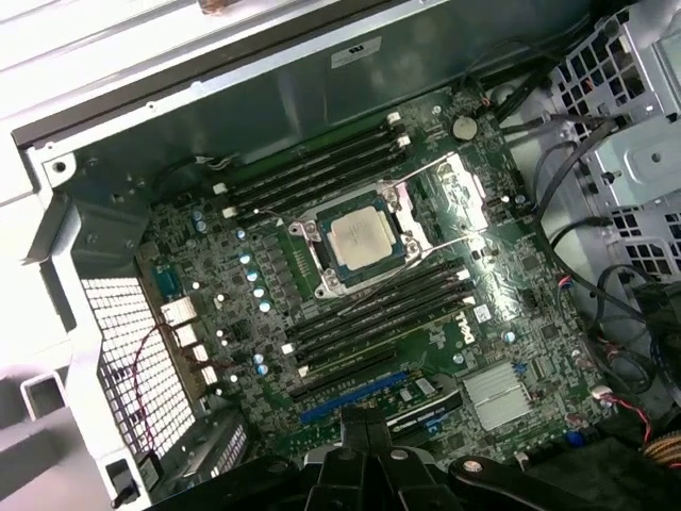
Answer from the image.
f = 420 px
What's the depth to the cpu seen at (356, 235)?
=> 33.5 cm
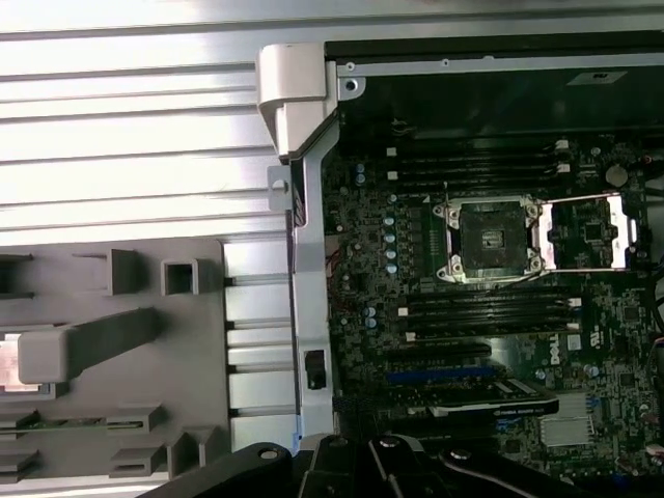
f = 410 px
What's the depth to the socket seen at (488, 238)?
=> 35.8 cm
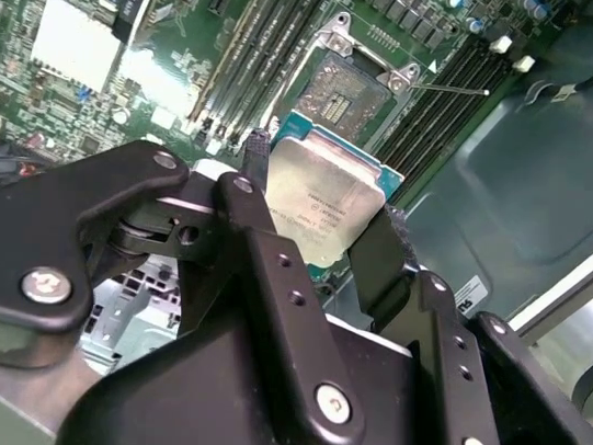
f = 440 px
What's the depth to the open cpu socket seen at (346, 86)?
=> 28.3 cm
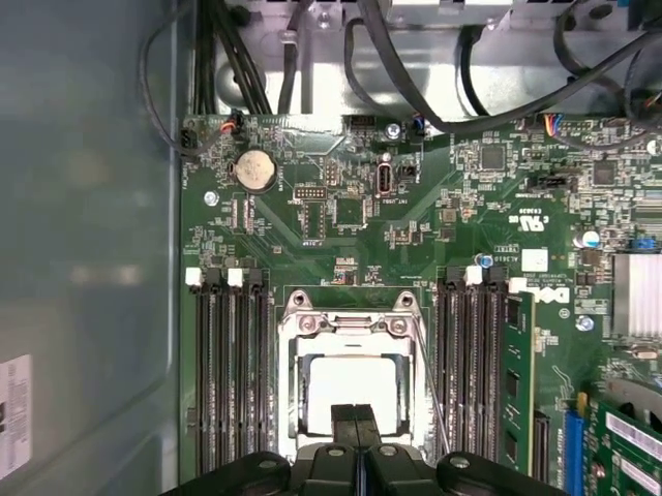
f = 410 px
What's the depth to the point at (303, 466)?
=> 10.5 cm
